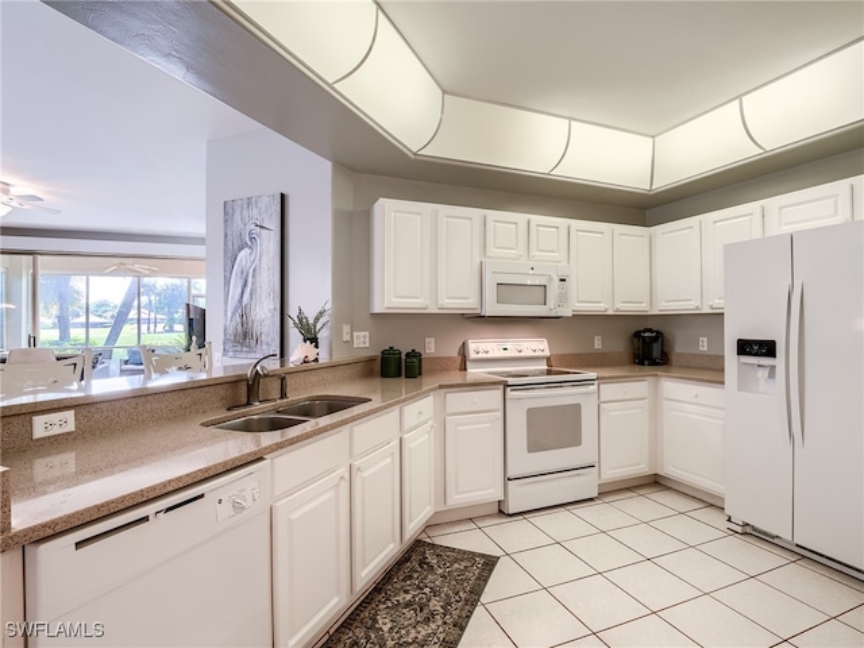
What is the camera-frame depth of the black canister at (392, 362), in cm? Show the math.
Edges: (391, 346), (391, 378)
Actual span across the view ≈ 22.5 cm
Span in the image = 378 − 346 = 32 px
Focal length ≈ 440 px
Depth = focal length × actual span / span in the image = 440 × 22.5 / 32 = 309.4 cm
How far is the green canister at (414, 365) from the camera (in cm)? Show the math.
Edges: (413, 348), (413, 378)
Actual span across the view ≈ 21.1 cm
Span in the image = 378 − 348 = 30 px
Depth = focal length × actual span / span in the image = 440 × 21.1 / 30 = 309.5 cm
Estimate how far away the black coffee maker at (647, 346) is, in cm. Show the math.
Edges: (649, 327), (649, 365)
Actual span across the view ≈ 34.5 cm
Span in the image = 365 − 327 = 38 px
Depth = focal length × actual span / span in the image = 440 × 34.5 / 38 = 399.5 cm
